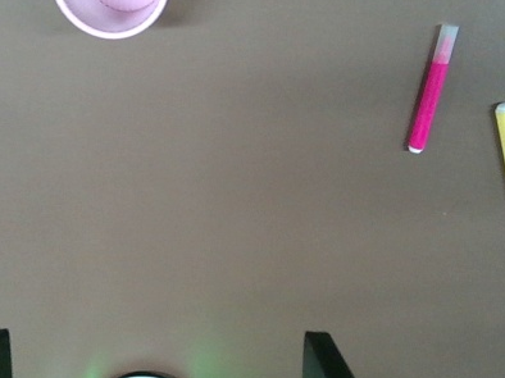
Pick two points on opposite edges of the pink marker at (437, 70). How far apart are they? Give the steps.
True size ≈ 12.8 cm
Opposite edges: (414, 151), (451, 26)
Size in pixels = √((451 − 414)² + (151 − 26)²) = 130 px
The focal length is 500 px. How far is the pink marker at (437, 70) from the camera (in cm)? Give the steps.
Depth = focal length × true size ÷ size in pixels = 500 × 12.8 ÷ 130 = 49.2 cm
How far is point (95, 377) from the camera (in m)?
0.697
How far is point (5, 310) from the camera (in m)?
0.643
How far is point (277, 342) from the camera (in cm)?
66.1
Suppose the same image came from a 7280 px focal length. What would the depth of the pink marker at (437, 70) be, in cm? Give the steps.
Depth = focal length × true size ÷ size in pixels = 7280 × 12.8 ÷ 130 = 716.8 cm
